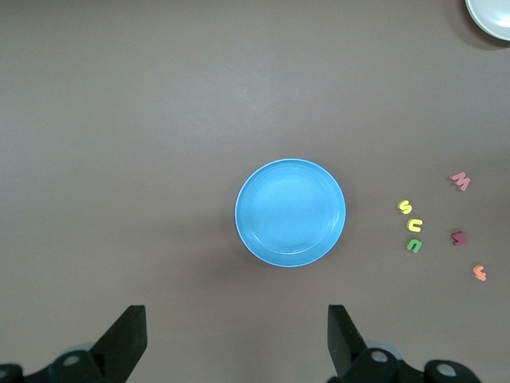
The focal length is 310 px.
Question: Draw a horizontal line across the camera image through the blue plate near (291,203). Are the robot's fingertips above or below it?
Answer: Below

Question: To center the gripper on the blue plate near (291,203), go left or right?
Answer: Right

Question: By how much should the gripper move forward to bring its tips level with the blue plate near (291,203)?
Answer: About 40.4 centimeters

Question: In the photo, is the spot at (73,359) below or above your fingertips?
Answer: Below

